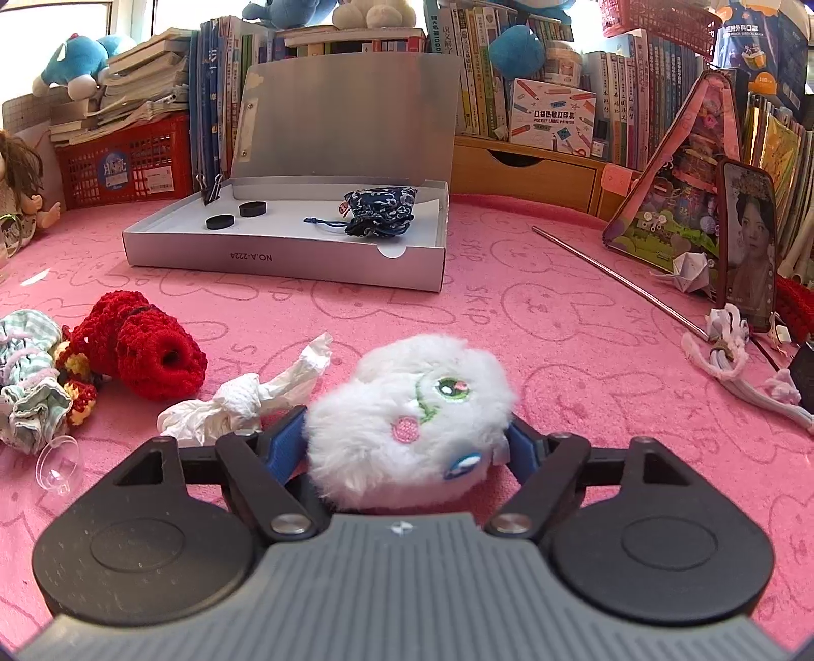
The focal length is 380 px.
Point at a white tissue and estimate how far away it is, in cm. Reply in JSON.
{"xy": [238, 404], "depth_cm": 13.6}
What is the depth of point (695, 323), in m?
0.261
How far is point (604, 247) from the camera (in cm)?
39.6
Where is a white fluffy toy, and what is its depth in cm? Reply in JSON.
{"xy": [445, 395], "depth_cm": 11.6}
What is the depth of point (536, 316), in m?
0.255
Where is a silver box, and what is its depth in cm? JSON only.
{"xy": [326, 127], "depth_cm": 45.3}
